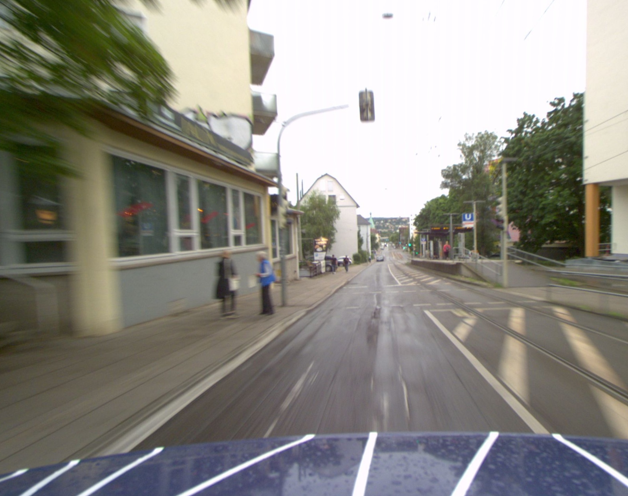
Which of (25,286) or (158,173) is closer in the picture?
(25,286)

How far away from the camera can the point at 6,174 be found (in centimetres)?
490

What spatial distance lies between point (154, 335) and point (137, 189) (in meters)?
3.56

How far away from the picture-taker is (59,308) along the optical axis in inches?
279

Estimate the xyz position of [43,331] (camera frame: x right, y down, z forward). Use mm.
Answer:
(-4459, 1422, 6948)

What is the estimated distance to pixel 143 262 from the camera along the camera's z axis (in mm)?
8749

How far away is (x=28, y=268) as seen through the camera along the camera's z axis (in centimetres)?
742

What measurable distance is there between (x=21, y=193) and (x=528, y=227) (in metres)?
42.9

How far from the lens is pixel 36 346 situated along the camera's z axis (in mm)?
7026

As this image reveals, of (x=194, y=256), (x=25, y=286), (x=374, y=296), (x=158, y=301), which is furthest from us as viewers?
(x=374, y=296)

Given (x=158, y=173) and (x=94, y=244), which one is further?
(x=158, y=173)

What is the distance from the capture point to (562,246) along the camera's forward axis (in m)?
40.3

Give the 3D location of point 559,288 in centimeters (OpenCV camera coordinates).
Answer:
(1048, 170, 1358)

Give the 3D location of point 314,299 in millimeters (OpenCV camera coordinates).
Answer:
(146, 1948, 13568)

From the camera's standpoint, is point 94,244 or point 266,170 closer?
point 94,244

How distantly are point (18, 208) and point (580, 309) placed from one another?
13.0 m

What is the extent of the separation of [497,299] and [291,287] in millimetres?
10260

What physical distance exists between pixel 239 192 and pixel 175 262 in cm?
489

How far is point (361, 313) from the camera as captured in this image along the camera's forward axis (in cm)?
979

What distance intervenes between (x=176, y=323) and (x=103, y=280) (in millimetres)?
2159

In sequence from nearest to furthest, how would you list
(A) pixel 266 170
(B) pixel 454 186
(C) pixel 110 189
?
(C) pixel 110 189, (A) pixel 266 170, (B) pixel 454 186

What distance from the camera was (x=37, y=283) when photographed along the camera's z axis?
22.9ft

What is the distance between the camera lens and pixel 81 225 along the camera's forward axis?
7066mm
